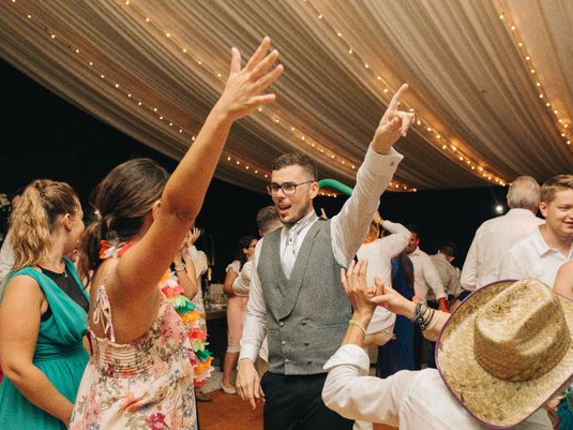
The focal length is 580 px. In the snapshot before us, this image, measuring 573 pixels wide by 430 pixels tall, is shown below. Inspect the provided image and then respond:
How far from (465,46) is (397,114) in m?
3.02

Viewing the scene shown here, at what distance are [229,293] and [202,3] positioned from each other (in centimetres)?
244

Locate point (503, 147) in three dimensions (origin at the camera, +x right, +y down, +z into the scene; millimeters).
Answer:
(2447, -759, 6570)

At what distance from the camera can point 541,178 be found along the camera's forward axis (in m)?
8.09

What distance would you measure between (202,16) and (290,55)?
78 centimetres

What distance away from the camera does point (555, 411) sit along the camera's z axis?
1.53 metres

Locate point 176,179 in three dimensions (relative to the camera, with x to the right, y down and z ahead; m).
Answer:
(-0.19, -0.06, 0.99)

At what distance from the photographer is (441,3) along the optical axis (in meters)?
3.75

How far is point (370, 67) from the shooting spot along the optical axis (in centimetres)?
464

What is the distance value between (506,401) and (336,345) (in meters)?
1.09

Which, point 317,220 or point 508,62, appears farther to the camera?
point 508,62

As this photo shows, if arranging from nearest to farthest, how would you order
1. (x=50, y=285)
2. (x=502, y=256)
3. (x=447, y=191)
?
(x=50, y=285) → (x=502, y=256) → (x=447, y=191)

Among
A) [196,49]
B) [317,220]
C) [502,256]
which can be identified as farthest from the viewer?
[196,49]

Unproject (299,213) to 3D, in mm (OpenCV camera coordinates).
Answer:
(48, -4, 2155)

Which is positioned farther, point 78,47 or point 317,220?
point 78,47

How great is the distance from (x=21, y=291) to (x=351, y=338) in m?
0.97

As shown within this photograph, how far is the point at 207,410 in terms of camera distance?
4.48m

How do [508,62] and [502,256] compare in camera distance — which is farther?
[508,62]

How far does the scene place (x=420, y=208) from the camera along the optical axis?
34.7 ft

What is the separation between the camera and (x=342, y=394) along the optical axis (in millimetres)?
1146

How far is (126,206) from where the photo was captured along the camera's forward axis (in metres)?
1.40

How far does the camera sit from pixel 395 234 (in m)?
3.47

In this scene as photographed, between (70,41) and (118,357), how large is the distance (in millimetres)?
3643
